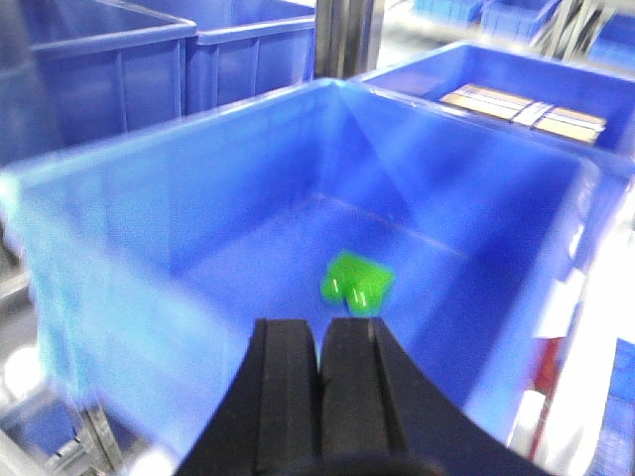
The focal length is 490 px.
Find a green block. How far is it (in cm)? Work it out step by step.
Position in the image: (355, 280)
Endpoints: (327, 271), (383, 298)
Span in the image = √((383 - 327)² + (298 - 271)²) = 62 px
Actual span ≈ 6.4 cm
Depth = focal length × actual span / span in the image = 490 × 6.4 / 62 = 50.6 cm
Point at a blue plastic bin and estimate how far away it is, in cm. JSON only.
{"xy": [250, 50], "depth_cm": 82.4}
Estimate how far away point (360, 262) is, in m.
0.53
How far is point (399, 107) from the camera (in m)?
0.58
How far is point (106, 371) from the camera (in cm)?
34.0
